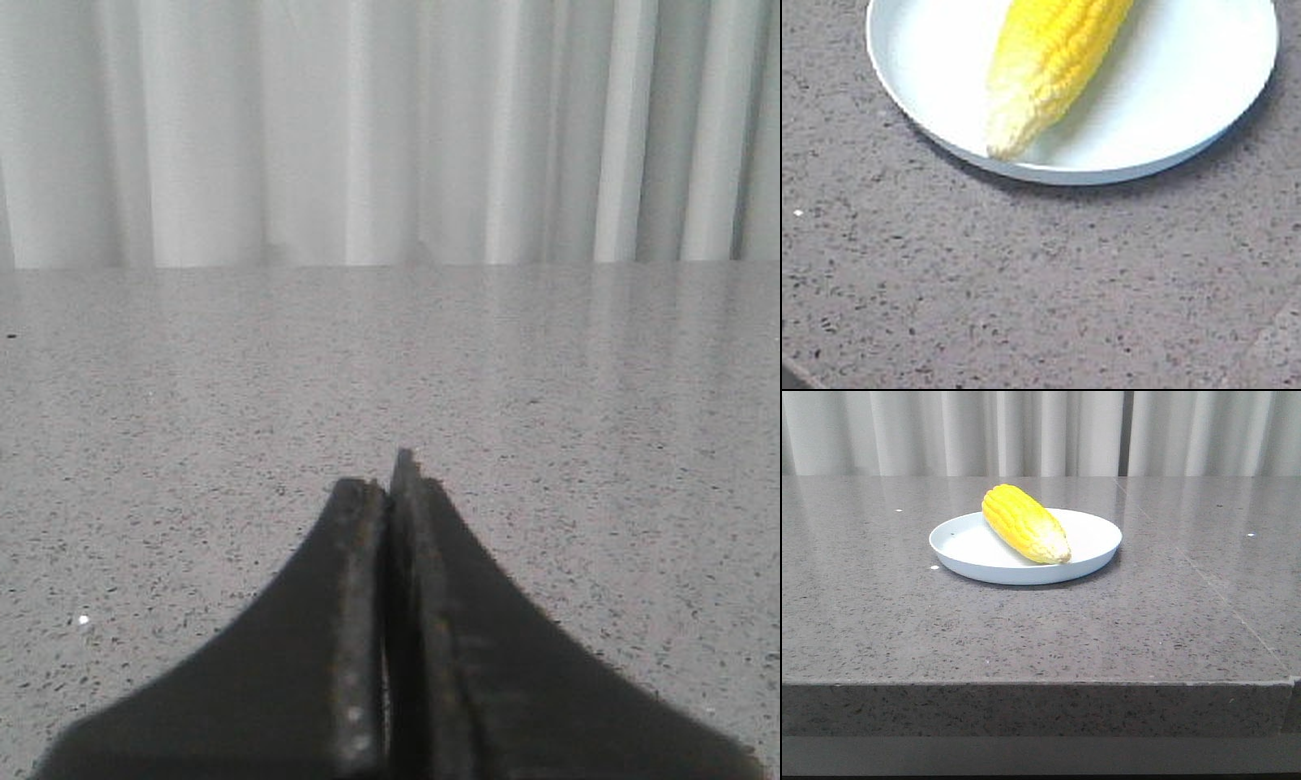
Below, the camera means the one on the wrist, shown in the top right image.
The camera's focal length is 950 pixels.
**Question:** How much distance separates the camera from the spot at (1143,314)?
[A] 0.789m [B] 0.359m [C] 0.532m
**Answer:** B

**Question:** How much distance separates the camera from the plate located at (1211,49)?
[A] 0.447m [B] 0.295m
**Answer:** A

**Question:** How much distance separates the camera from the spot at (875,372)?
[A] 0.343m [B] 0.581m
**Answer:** A

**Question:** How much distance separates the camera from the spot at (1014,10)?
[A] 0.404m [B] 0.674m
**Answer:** A

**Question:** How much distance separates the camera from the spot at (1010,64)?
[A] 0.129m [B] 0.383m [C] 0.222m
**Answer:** B

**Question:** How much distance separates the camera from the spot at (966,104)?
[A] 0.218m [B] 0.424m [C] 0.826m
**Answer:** B

